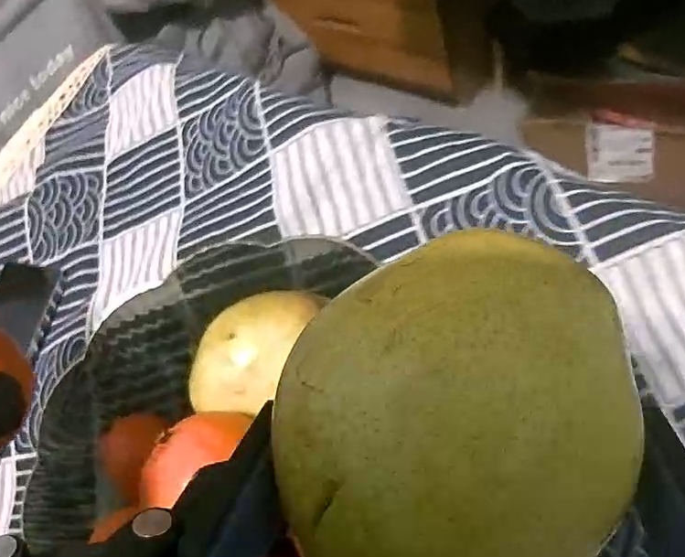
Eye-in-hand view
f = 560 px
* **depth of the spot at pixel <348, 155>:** 315 mm
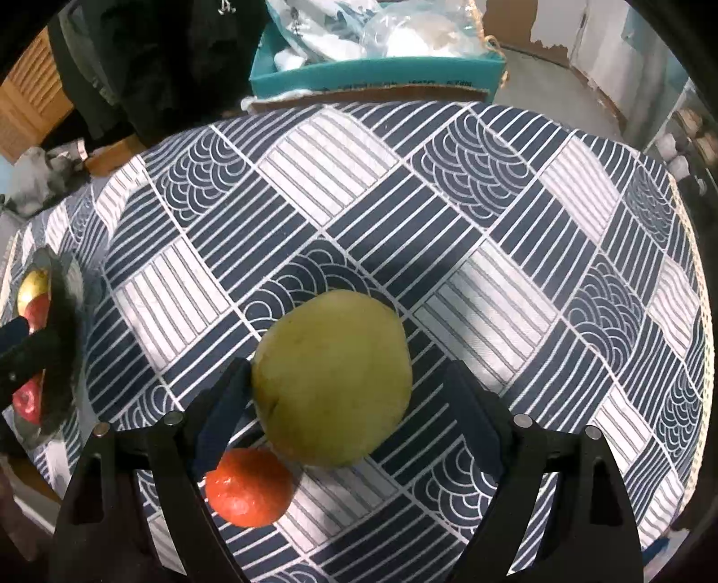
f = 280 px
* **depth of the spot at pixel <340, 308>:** 103 mm
